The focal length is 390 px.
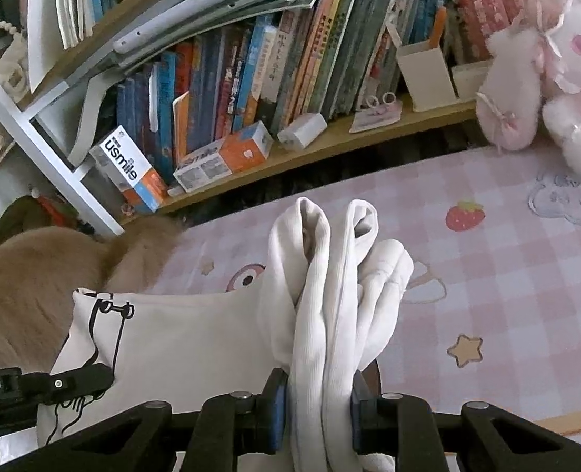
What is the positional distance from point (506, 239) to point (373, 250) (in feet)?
0.655

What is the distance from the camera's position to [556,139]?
0.295 metres

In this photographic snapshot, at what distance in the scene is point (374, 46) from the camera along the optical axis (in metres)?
0.427

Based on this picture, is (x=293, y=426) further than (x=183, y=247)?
No

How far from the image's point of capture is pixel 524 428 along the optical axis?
64mm

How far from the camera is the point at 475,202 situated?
0.337m

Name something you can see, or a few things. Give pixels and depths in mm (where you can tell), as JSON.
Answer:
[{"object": "pink checked table cover", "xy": [537, 271], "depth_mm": 254}, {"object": "white shirt", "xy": [200, 350]}]

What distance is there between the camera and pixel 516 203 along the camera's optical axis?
31.1 cm

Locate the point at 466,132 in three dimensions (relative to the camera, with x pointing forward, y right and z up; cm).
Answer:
(43.0, 20.7, 12.9)

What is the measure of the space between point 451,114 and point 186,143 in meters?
0.379

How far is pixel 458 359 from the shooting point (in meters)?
0.241

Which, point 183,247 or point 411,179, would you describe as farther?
point 183,247

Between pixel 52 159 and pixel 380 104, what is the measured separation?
19.45 inches

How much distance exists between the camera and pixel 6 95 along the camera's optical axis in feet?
1.549

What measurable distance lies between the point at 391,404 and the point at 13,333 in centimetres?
55.9

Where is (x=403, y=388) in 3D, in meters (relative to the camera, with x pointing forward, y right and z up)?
(0.247, 0.077, -0.102)

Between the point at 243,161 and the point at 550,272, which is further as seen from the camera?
the point at 243,161

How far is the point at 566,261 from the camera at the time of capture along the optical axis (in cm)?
24.6
